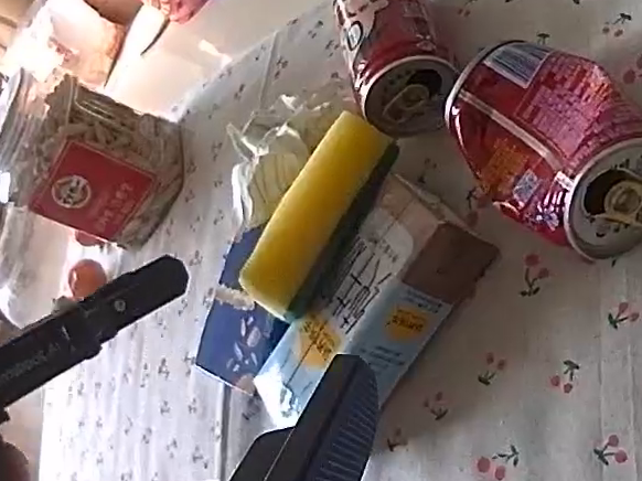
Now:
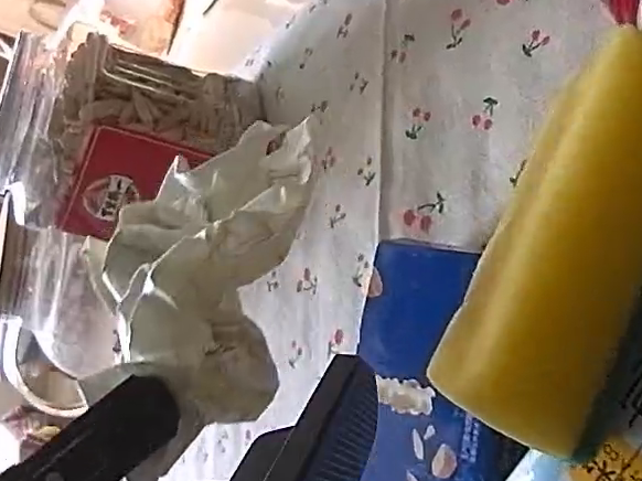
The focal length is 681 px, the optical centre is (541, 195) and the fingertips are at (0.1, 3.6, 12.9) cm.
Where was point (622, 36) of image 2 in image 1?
[343, 117]
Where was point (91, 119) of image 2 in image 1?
[65, 135]
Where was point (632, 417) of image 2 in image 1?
[326, 303]
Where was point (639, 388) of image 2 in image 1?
[331, 288]
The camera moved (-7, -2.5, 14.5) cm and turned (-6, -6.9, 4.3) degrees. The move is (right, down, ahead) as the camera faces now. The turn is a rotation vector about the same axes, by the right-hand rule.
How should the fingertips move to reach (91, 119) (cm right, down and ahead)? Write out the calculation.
Same point in image 1: (65, 135)
Lens distortion: too large to triangulate
Depth by eye ~ 26.1 cm
Right of the camera ~ -20.6 cm
Down from the camera ~ -3.5 cm
Offset = (right, down, depth) - fingertips = (-20.6, -3.5, 26.1) - (0.1, 3.6, 12.9) = (-20.7, -7.1, 13.2) cm
Between the fingers? no
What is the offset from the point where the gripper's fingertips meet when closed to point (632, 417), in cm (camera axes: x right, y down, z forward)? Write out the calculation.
Same point in image 1: (326, 303)
Lens distortion: too large to triangulate
Depth by eye ~ 13.3 cm
Right of the camera ~ 1.9 cm
Down from the camera ~ 4.5 cm
Offset = (right, down, depth) - fingertips = (1.9, 4.5, 13.3) - (0.1, 3.6, 12.9) = (1.8, 0.9, 0.4) cm
Between the fingers? yes
